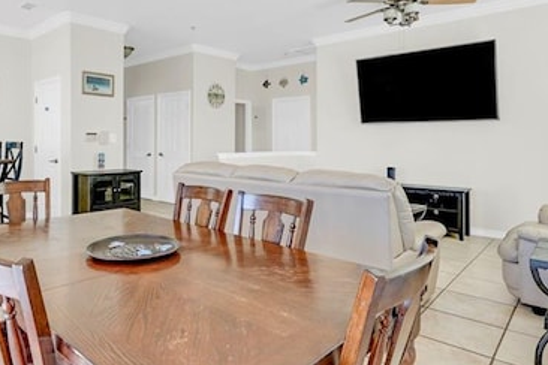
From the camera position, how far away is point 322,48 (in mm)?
6602

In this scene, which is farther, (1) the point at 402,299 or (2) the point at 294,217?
(2) the point at 294,217

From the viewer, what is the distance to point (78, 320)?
1.03 metres

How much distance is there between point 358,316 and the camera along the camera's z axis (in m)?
0.84

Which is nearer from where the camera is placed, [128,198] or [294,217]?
[294,217]

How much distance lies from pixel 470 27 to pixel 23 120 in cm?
623

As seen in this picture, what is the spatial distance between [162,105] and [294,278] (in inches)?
256

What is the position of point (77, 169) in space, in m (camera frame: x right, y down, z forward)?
(-2.56, -0.16, 4.94)

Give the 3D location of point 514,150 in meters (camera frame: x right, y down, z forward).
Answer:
(2.81, -0.43, 5.34)

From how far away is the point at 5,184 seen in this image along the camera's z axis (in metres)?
2.08

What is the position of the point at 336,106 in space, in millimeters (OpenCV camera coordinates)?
(944, -1236, 6588)

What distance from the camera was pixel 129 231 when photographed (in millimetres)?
1970

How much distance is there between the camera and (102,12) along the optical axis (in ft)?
15.4

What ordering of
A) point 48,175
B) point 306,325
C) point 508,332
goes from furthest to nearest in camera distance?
point 48,175 → point 508,332 → point 306,325

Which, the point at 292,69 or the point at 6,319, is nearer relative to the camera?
the point at 6,319

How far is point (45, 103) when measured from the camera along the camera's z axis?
517cm

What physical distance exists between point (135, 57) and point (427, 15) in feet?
16.6

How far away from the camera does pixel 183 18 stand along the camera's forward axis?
5258 millimetres

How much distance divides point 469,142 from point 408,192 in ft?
3.23

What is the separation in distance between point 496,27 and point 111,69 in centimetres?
496

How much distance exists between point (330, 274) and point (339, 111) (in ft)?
17.6

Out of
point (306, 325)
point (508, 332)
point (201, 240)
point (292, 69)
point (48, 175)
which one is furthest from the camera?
point (292, 69)

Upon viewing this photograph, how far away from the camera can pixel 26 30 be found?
5189 millimetres
